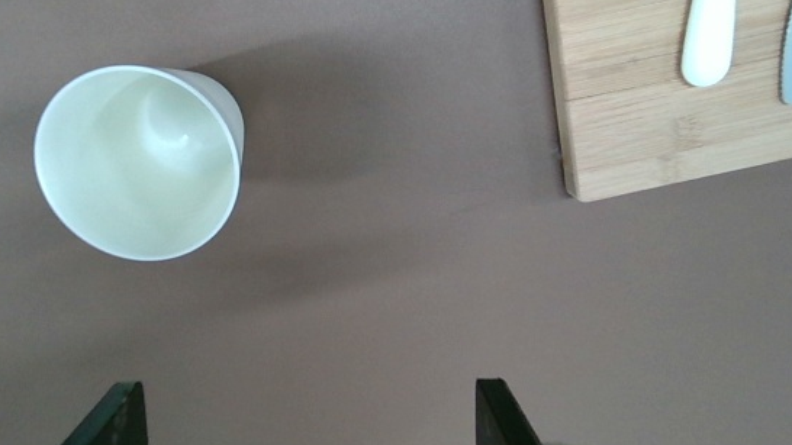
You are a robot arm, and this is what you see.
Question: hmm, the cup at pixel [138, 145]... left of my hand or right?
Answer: left

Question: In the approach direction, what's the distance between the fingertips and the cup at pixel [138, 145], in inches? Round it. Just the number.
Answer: 5

